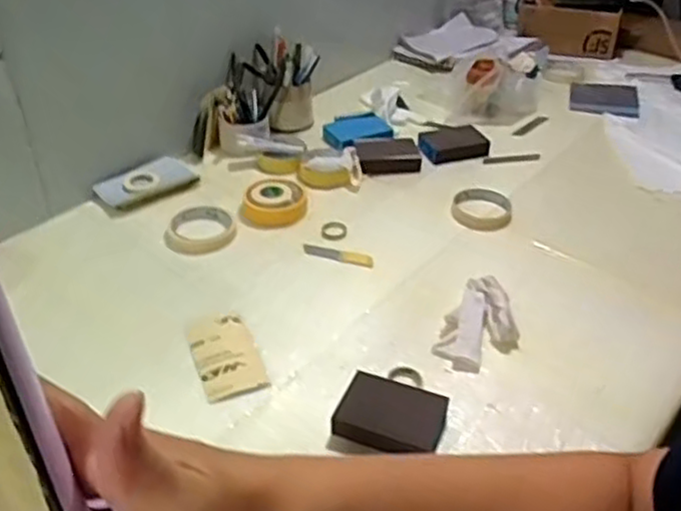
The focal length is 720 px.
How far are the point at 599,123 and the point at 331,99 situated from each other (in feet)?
1.476

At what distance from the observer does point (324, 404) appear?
72.5 cm

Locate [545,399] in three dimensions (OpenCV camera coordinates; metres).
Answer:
(0.209, 0.147, 0.732)

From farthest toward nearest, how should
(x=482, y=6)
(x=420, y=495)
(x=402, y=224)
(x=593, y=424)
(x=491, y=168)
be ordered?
(x=482, y=6) → (x=491, y=168) → (x=402, y=224) → (x=593, y=424) → (x=420, y=495)

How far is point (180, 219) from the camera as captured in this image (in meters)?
0.974

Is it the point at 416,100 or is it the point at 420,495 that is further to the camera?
the point at 416,100

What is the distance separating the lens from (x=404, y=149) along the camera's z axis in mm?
1099

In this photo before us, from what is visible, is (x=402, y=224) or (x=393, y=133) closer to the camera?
(x=402, y=224)

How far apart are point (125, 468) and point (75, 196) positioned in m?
0.849

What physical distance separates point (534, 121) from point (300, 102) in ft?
1.274

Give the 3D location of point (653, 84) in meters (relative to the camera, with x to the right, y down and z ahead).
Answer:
(0.546, -0.298, 1.251)

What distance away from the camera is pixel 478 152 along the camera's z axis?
110.8cm

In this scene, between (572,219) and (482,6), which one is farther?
(482,6)

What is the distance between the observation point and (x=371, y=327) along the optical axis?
809mm

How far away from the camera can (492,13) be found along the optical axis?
4.776 feet

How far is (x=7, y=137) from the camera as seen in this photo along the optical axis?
2.947 ft

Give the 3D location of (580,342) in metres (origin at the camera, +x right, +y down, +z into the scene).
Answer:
(0.267, 0.096, 0.797)

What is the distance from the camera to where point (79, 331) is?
78.7cm

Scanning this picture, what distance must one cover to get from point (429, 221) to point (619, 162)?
334 mm

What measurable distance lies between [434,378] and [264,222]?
0.347m

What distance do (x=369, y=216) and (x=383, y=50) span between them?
69.7cm

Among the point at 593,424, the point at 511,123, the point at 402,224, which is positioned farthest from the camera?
the point at 511,123

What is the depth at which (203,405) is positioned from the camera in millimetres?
718
